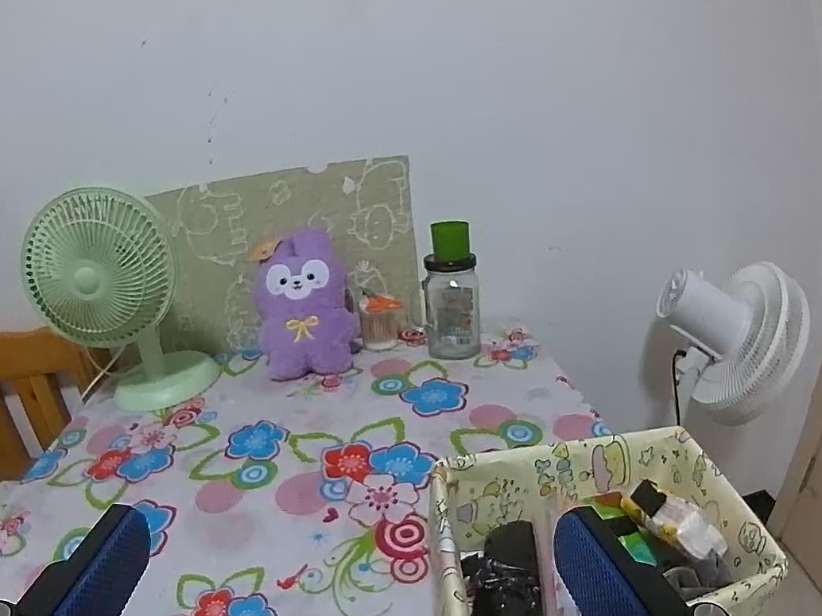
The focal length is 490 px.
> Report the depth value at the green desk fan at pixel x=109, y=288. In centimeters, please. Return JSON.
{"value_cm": 53.8}
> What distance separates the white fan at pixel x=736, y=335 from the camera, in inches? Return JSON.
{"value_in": 23.7}
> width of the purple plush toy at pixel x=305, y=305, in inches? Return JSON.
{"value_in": 4.9}
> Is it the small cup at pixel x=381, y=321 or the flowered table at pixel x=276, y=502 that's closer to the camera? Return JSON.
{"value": "flowered table"}
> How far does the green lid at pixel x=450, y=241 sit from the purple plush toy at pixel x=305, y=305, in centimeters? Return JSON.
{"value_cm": 21.4}
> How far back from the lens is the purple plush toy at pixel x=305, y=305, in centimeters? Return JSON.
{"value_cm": 66.8}
